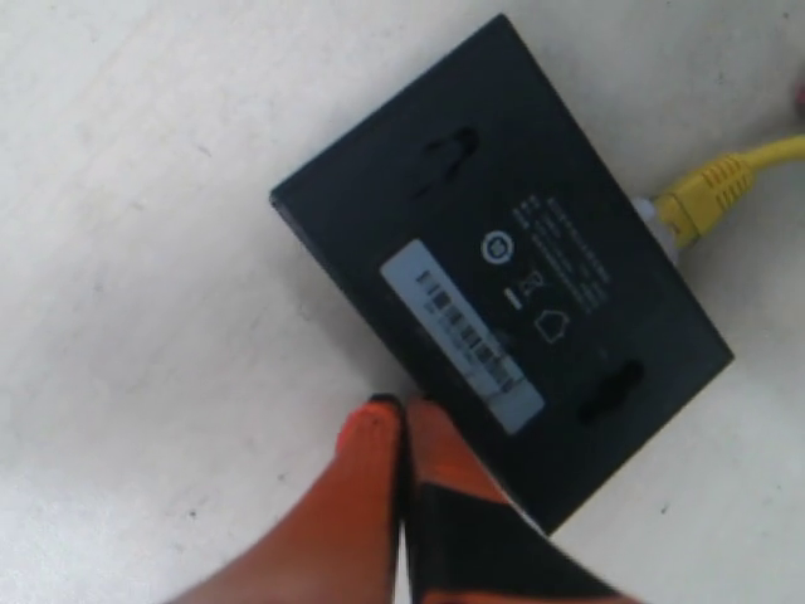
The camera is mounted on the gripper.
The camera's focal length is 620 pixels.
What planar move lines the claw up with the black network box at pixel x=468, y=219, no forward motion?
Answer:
Right 0.4 inches, up 1.7 inches
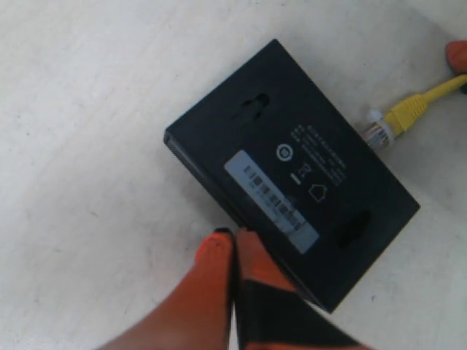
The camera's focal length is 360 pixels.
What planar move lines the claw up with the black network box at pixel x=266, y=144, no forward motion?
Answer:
Right 0.4 inches, up 1.3 inches
